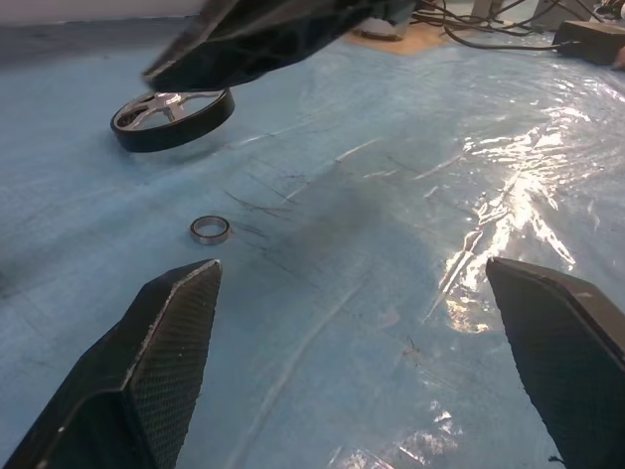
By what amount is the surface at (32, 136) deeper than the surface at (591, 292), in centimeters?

19.9 centimeters.

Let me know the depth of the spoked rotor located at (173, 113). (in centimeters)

25.1 centimeters.

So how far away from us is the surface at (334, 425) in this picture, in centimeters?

12.5 centimeters.

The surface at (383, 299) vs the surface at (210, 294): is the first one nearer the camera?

No.

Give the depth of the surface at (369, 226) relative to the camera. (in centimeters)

21.5 centimeters.

